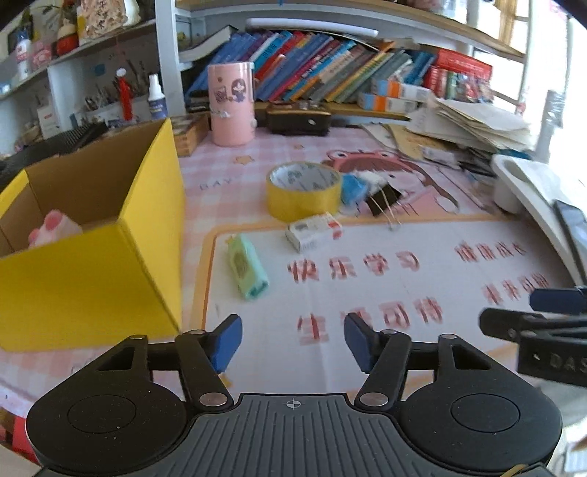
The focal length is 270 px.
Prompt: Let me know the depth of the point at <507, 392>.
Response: 5.0 centimeters

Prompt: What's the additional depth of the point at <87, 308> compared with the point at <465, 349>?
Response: 7.4 centimeters

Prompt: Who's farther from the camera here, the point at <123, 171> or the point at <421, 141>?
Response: The point at <421, 141>

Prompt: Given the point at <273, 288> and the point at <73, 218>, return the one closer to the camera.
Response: The point at <273, 288>

